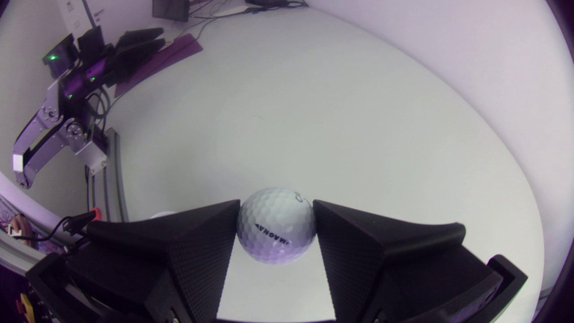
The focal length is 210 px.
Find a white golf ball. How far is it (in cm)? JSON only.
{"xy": [276, 224], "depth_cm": 11.4}
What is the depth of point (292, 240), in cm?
11.3
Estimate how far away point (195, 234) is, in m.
0.071
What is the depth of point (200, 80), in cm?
48.6
